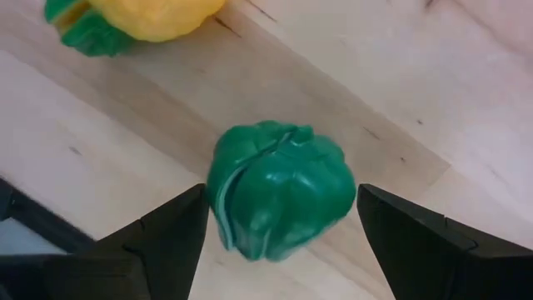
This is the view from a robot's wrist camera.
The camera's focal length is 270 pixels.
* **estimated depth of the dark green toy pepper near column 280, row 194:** 8.7 cm.
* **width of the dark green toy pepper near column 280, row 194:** 4.8 cm.
